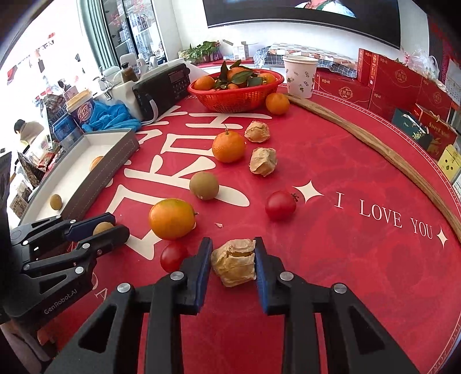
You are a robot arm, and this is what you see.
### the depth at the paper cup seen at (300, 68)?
243 mm.

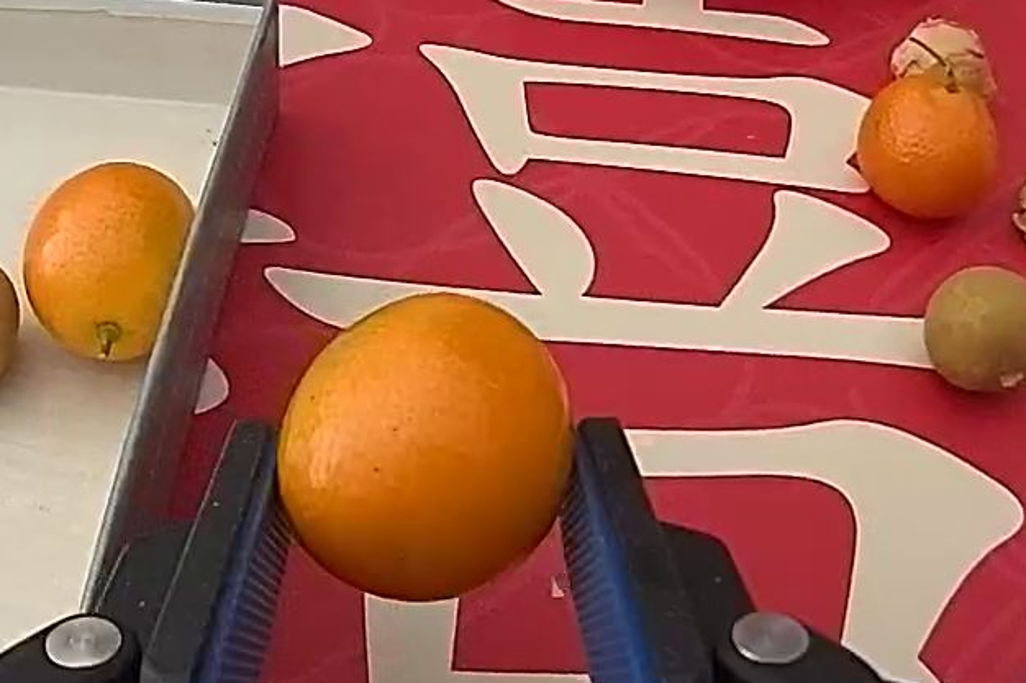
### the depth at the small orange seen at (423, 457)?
102 mm.

